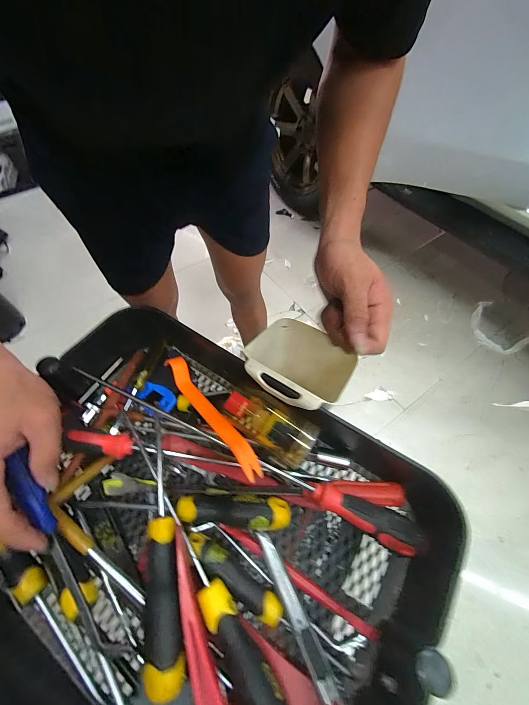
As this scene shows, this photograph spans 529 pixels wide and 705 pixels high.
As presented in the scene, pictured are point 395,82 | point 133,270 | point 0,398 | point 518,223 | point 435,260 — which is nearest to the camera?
point 0,398

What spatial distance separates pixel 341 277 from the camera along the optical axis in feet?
0.845

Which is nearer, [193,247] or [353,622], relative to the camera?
[353,622]

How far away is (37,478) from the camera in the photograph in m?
0.242

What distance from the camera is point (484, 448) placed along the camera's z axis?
108.5cm

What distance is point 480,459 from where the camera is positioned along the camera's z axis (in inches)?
42.45

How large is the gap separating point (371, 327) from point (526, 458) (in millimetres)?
1199

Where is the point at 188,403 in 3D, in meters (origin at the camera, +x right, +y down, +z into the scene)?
(-0.094, 0.064, 0.353)

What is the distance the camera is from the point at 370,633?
249mm

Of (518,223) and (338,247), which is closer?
(338,247)

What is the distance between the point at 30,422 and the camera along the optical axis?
0.749ft

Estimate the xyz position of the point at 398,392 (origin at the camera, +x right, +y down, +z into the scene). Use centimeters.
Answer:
(57.3, 17.0, 121.5)

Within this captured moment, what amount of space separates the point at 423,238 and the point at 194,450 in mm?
1904

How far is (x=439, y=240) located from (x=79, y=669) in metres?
2.089

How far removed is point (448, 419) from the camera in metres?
1.129

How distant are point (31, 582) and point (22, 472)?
0.113m

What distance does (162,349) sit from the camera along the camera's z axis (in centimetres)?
40.0

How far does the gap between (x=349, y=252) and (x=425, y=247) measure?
176.1 cm

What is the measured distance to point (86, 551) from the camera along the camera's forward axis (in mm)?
252

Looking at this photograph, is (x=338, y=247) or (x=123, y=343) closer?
(x=338, y=247)

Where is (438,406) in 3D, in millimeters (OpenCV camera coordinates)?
(723, 225, 1181)

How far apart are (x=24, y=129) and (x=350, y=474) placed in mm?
645

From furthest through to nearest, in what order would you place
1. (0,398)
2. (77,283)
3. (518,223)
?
1. (77,283)
2. (518,223)
3. (0,398)
